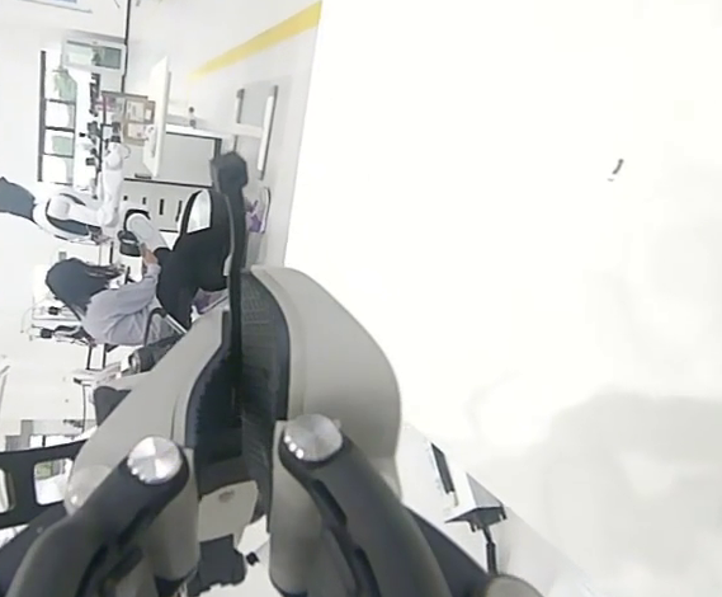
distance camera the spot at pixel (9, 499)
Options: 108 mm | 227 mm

227 mm

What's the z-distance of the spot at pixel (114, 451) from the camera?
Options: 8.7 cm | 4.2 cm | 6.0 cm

8.7 cm

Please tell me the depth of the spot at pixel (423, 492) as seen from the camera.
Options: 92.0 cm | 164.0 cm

164.0 cm

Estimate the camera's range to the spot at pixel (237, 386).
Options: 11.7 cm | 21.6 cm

11.7 cm

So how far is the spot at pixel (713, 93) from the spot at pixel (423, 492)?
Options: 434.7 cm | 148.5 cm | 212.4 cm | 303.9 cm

148.5 cm

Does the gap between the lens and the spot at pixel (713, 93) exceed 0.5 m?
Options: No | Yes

No

